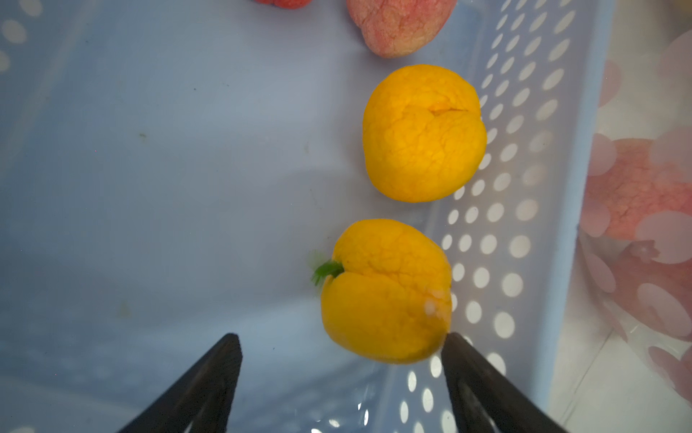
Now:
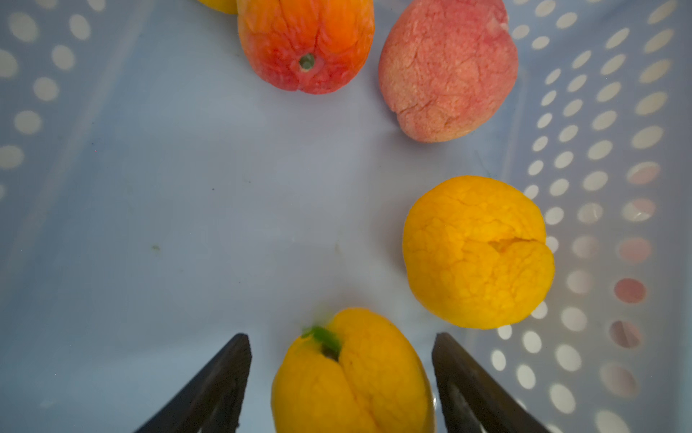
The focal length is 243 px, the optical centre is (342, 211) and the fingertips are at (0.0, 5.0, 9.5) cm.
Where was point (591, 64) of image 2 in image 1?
out of view
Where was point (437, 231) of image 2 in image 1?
[383, 102]
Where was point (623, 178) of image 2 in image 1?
[546, 59]
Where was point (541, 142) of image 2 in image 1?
[493, 59]
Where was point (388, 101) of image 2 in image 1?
[352, 14]
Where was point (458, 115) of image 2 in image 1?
[408, 14]
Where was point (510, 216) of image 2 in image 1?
[446, 88]
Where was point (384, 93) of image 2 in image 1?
[349, 8]
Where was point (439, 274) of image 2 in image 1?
[383, 134]
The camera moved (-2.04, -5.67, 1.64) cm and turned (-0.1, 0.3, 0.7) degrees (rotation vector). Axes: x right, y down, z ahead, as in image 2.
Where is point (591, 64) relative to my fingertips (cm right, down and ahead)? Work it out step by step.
Match in image 1: out of view, so can't triangulate
Estimated depth ≈ 12.5 cm
Right of the camera ≈ 12.9 cm
Down from the camera ≈ -7.1 cm
Offset = (right, down, depth) − fingertips = (12.9, -7.1, 12.5) − (0.0, 5.0, 9.5) = (12.9, -12.1, 3.0) cm
Between the fingers? no
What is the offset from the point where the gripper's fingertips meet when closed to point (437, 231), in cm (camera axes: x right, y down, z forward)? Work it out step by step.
Match in image 1: (383, 102)
Lens distortion: small
With the camera's turn undone = (383, 102) rotated by (0.1, -0.3, -0.7) degrees = (380, 101)
Disparity in y = 101 − 231 = -130 px
Pixels from centre = 101 − 211 = -110 px
Depth = (focal length × move down − pixels from centre × move ahead) / disparity = (243 × (-5.67) − (-110) × 1.64) / (-130) = (-1377.81 − (-180.4)) / (-130) = -1197.41 / (-130) = 9.2 cm
Right of the camera = (x − centre x) × depth / focal length = (437 − 342) × 9.2 / 243 = 3.6 cm
Down from the camera = (y − centre y) × depth / focal length = (231 − 211) × 9.2 / 243 = 0.8 cm
Offset = (right, down, depth) − fingertips = (3.6, 0.8, 9.2) − (0.0, 5.0, 9.5) = (3.6, -4.2, -0.3) cm
Between the fingers? no
